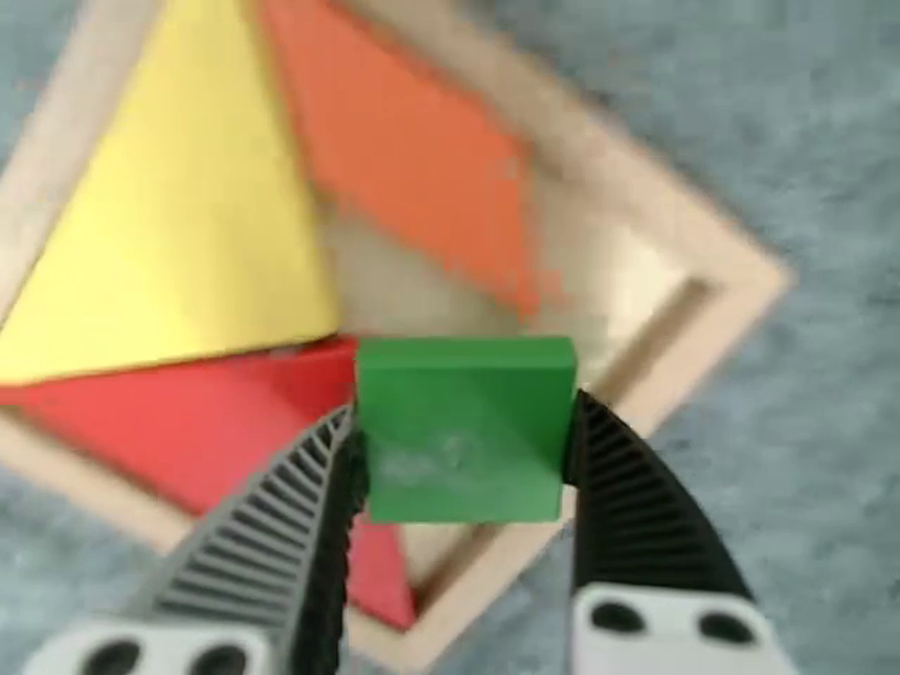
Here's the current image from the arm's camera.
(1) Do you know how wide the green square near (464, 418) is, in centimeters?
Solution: 3.7 centimeters
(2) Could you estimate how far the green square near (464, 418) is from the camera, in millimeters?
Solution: 113 millimeters
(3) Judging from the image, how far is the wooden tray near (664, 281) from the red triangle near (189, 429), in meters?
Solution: 0.104 meters
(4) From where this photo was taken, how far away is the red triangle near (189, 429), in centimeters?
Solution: 13.5 centimeters
